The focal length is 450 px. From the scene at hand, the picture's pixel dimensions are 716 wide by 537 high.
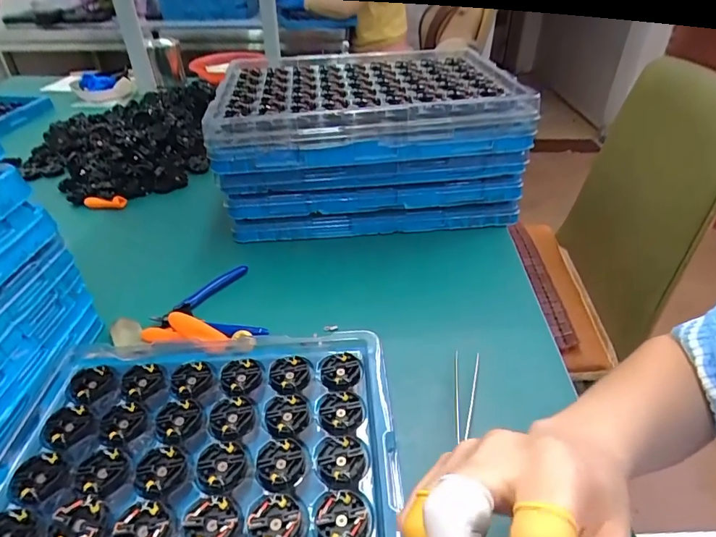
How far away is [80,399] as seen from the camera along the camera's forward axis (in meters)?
0.344

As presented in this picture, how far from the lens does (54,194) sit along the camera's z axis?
0.697 m

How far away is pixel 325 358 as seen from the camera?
0.370 meters

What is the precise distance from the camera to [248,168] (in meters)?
0.500

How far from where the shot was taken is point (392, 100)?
541 mm

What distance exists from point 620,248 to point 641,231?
1.77 inches

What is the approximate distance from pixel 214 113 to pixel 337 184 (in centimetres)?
15.8

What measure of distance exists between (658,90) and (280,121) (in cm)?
60.5

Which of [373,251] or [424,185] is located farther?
[373,251]

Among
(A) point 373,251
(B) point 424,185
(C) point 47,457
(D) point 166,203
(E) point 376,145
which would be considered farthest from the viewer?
(D) point 166,203

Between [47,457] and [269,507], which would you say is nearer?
[269,507]

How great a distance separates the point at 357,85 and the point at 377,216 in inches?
6.88

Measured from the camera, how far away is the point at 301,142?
48.5cm

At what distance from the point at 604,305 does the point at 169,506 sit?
74.5 cm

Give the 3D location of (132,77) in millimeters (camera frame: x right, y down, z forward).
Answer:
(-593, -503, 1174)

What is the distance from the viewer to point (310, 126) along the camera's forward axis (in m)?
0.490

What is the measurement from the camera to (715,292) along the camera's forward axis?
42.01 inches

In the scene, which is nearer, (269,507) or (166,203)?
(269,507)

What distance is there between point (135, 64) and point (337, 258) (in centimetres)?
88.6

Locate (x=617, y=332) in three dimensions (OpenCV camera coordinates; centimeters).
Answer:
(44.3, 10.9, 76.2)

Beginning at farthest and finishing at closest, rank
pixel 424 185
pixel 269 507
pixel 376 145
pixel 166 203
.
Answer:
1. pixel 166 203
2. pixel 424 185
3. pixel 376 145
4. pixel 269 507

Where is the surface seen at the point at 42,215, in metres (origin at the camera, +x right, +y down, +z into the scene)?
(-0.249, -0.042, 0.353)

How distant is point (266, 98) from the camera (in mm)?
554
